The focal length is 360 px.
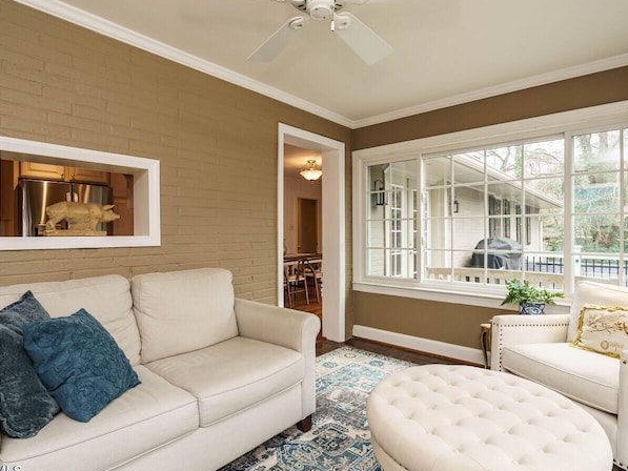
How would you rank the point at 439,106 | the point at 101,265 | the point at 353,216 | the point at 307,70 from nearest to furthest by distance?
1. the point at 101,265
2. the point at 307,70
3. the point at 439,106
4. the point at 353,216

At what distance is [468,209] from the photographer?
3.75m

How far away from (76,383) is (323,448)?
1.37 m

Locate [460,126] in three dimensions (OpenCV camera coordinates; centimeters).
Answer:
(146, -108, 361)

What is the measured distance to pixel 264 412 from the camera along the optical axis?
204 centimetres

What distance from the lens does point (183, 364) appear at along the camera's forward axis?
2066 millimetres

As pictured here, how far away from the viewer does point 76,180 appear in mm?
3441

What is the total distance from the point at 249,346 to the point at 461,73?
275cm

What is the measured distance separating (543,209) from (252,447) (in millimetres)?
3080

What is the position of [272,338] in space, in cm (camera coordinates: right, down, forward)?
(-27, 69, 242)

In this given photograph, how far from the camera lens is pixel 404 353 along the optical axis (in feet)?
12.5

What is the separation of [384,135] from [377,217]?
959mm

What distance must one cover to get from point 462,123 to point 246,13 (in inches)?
92.0

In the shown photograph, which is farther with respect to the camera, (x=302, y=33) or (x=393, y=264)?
(x=393, y=264)

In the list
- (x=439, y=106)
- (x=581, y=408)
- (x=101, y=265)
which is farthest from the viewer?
(x=439, y=106)

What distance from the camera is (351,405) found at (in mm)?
2622

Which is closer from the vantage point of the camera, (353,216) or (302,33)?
(302,33)

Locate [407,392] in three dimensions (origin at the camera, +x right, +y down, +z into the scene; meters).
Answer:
(0.46, 0.78, 1.77)

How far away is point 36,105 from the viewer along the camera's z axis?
2102mm

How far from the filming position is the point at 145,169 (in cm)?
259

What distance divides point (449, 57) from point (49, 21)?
8.68 ft

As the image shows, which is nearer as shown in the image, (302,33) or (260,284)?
(302,33)

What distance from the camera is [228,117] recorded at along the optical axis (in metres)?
3.12
